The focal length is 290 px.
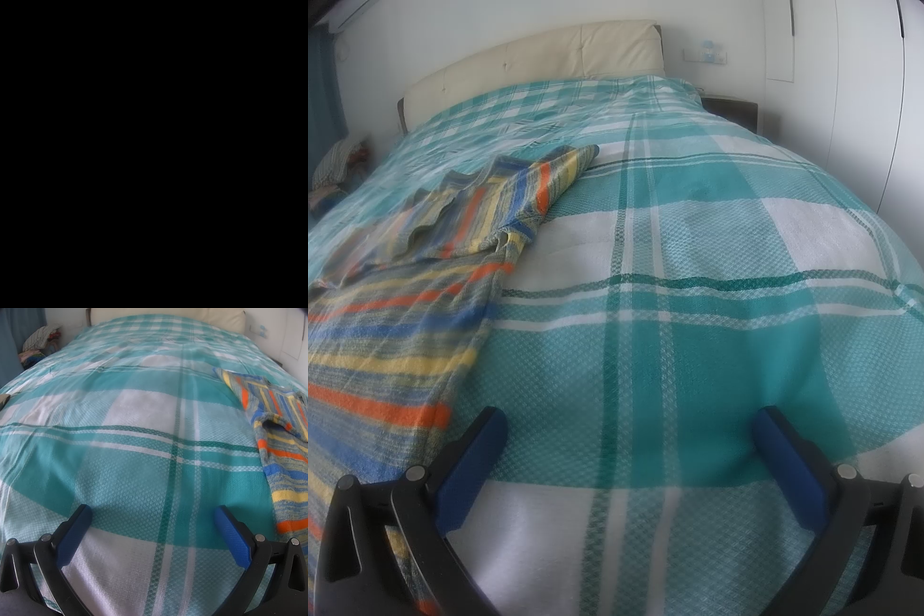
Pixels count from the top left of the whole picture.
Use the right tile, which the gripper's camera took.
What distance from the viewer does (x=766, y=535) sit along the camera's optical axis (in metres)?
0.061

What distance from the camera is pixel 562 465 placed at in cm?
8.5

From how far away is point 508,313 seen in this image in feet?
0.451

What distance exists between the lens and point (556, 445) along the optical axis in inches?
3.55

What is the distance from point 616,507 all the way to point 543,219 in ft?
0.606

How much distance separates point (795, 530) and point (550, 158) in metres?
0.334

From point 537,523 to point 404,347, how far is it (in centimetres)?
11.4

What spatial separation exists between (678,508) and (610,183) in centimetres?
22.6

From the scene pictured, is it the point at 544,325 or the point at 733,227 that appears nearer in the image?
the point at 544,325

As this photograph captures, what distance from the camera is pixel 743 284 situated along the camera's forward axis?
0.131 meters

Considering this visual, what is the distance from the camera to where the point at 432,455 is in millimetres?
86

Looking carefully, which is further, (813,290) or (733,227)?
(733,227)

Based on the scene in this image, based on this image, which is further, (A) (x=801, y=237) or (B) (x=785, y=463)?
(A) (x=801, y=237)

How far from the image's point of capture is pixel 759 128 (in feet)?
4.173

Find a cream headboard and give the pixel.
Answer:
(539, 62)

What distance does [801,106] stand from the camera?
973mm

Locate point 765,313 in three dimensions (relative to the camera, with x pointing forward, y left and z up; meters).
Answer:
(0.118, -0.067, -0.002)

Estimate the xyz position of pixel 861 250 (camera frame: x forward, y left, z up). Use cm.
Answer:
(13.1, -15.2, 3.8)
